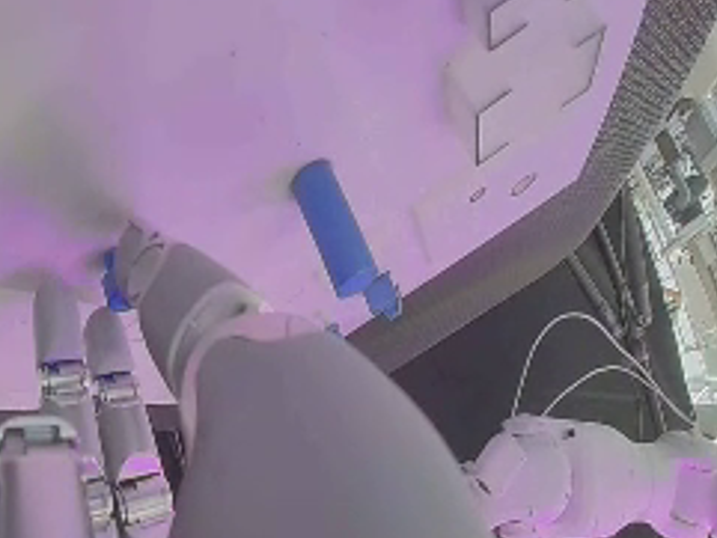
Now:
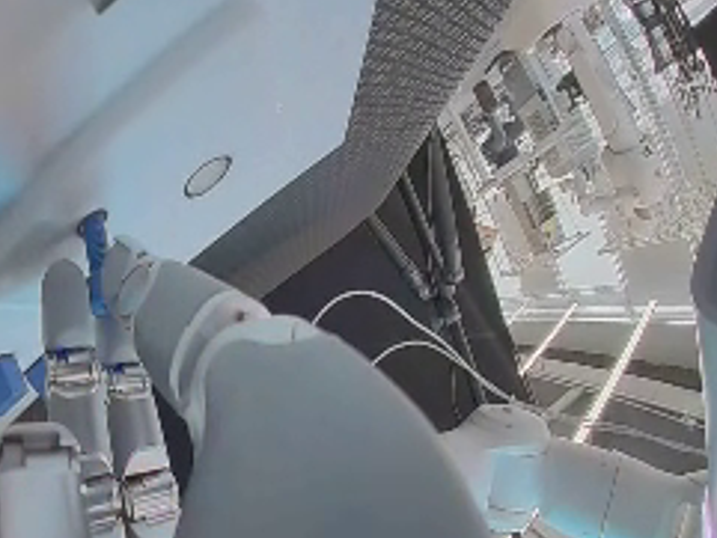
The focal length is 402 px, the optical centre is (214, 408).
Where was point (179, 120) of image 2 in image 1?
[528, 149]
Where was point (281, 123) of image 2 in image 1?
[555, 160]
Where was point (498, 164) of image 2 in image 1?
[682, 223]
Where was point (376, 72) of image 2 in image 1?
[603, 132]
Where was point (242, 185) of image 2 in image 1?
[525, 198]
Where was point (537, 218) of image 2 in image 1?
out of view
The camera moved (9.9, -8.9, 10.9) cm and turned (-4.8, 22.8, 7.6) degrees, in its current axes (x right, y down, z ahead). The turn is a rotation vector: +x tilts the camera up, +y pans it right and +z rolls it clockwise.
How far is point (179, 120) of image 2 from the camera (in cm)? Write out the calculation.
Match in image 1: (528, 149)
Lens distortion: too large to triangulate
Depth by eye ~ 11.5 cm
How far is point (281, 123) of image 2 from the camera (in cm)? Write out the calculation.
Match in image 1: (555, 160)
Lens distortion: too large to triangulate
Depth by eye ~ 16.3 cm
